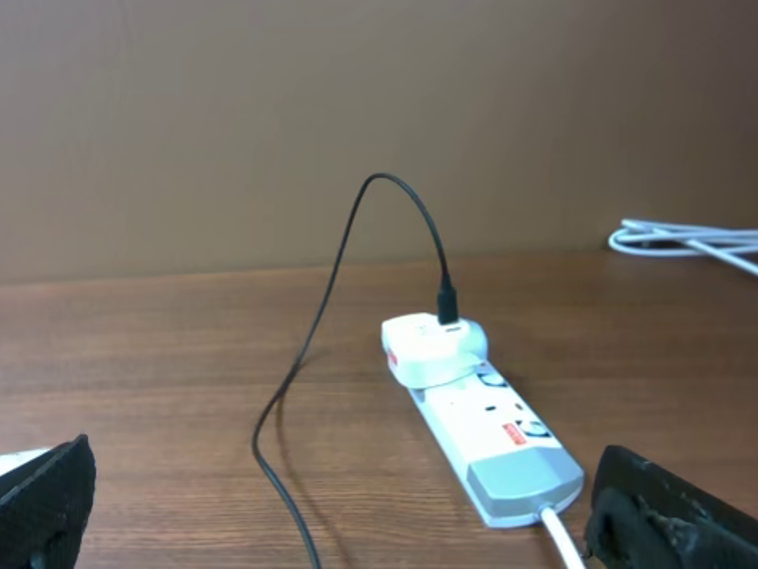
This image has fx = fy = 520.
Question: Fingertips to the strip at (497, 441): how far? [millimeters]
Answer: 250

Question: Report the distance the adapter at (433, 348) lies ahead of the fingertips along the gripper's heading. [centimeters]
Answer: 23.7

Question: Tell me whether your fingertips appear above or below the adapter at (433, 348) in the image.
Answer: below

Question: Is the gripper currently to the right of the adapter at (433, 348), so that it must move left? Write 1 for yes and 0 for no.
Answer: 0

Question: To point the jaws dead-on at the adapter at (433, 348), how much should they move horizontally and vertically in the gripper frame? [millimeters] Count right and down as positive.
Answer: 60, 122

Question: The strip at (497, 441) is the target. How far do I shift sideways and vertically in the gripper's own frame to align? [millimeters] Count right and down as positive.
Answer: 93, 151

